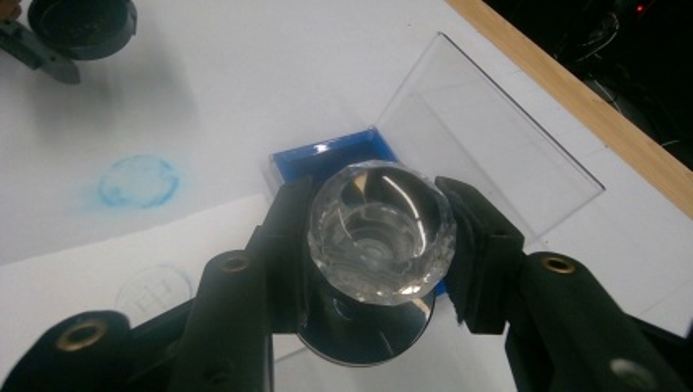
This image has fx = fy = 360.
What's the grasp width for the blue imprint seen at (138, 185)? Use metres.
About 0.049 metres
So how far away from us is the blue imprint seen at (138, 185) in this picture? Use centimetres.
About 23.4 centimetres
